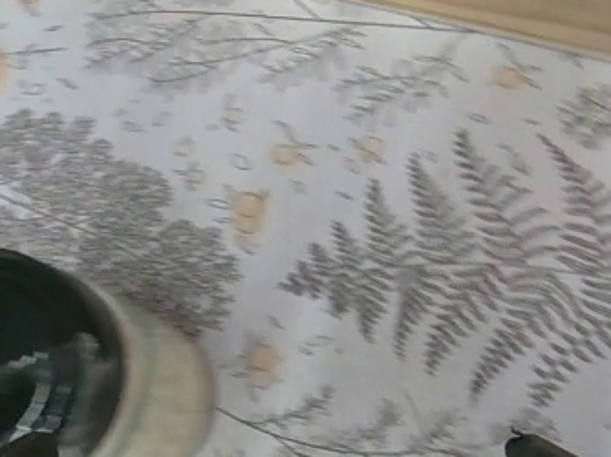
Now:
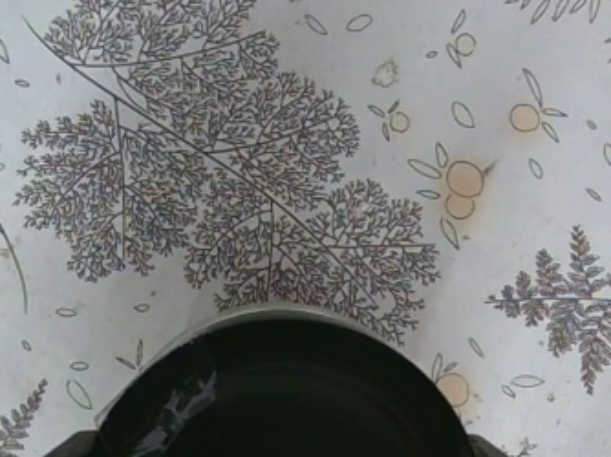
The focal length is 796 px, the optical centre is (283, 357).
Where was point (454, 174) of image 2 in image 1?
[241, 203]
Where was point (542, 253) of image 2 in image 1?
[313, 244]
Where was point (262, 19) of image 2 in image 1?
[100, 131]
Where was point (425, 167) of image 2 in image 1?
[219, 202]
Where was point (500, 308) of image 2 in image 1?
[288, 290]
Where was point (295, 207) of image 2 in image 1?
[135, 248]
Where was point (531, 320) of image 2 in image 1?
[314, 295]
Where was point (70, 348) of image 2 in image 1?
out of view
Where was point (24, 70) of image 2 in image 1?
out of view
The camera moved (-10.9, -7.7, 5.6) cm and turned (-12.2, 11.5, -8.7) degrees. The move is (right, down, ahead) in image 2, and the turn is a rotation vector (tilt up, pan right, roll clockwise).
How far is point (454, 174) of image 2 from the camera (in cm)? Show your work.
Same point in image 1: (241, 203)
Lens distortion: small
With the camera's turn undone = (241, 203) rotated by (12.2, -11.5, 8.7) degrees = (108, -9)
Parallax in x = 108 - 454 = -346 px
Pixels from centre = 108 - 283 = -175 px
Depth = (focal length × move right - pixels from centre × move ahead) / parallax = (796 × (-10.9) - (-175) × 5.6) / (-346) = (-8676.4 - (-980)) / (-346) = -7696.4 / (-346) = 22.2 cm
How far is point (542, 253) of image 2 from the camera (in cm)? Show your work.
Same point in image 1: (313, 244)
Lens distortion: small
With the camera's turn undone = (313, 244) rotated by (12.2, -11.5, 8.7) degrees = (181, 54)
Parallax in x = 181 - 542 = -361 px
Pixels from centre = 181 - 283 = -102 px
Depth = (focal length × move right - pixels from centre × move ahead) / parallax = (796 × (-10.9) - (-102) × 5.6) / (-361) = (-8676.4 - (-571.2)) / (-361) = -8105.2 / (-361) = 22.5 cm
